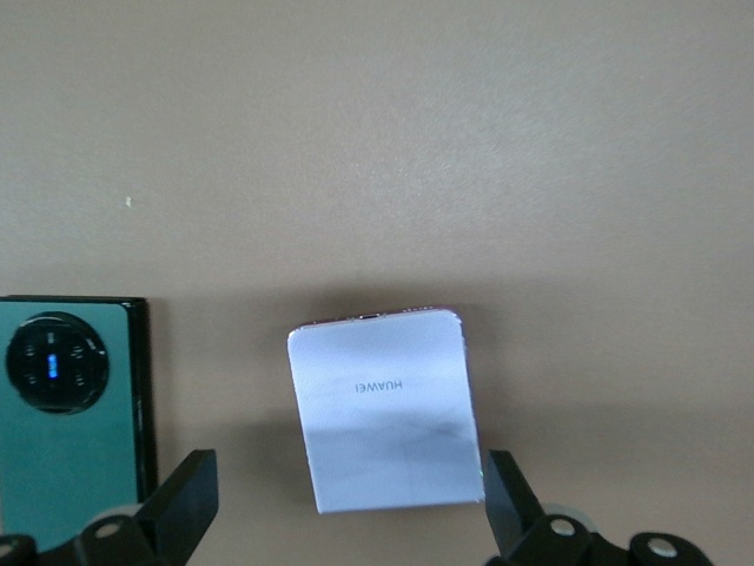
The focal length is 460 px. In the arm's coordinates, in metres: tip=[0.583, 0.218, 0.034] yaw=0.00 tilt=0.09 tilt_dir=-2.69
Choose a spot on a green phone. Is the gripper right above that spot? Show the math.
Green phone: pixel (77, 423)
Going straight down, the gripper lands at: (361, 427)
Offset right in the picture ≈ -0.131 m
Offset up in the picture ≈ -0.002 m
Picture right, in the arm's axes = (cos(yaw), sin(yaw)) = (cos(0.00), sin(0.00)) = (1.000, 0.000)
Picture up, in the arm's axes = (-sin(yaw), cos(yaw)) = (0.000, 1.000)
Move = offset right × picture right + offset up × picture up = -0.131 × (1.000, 0.000) + (-0.002) × (0.000, 1.000) = (-0.131, -0.002) m
Goal = tip + move = (0.583, 0.218) + (-0.131, -0.002) = (0.452, 0.216) m
Distance to move = √((-0.131)² + (-0.002)²) = 0.131 m
Lined up (within 0.02 m)? 0.131 ≥ 0.02, so no
